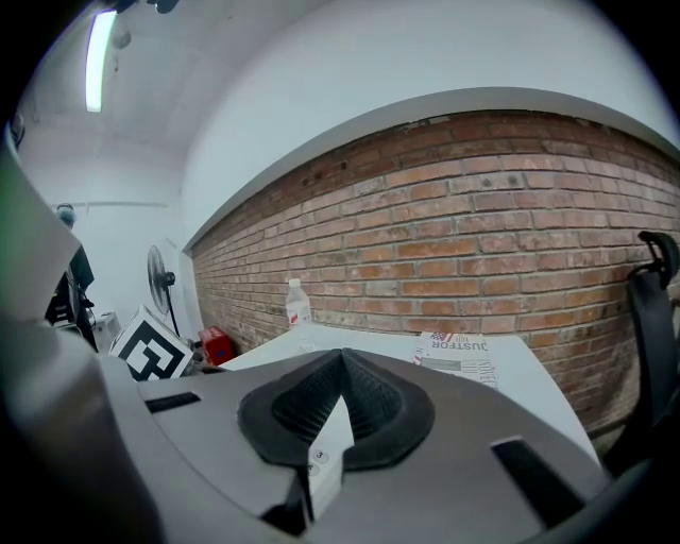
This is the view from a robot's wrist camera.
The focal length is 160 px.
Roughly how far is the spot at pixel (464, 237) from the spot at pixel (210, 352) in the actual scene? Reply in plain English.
About 1832 mm apart.
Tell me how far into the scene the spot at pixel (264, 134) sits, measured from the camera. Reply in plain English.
Its depth is about 556 mm.
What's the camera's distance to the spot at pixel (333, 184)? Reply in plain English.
Estimated at 580 mm.
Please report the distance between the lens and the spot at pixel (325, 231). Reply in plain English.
The depth is 617 mm.
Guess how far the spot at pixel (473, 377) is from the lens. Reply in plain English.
Maybe 212 mm.
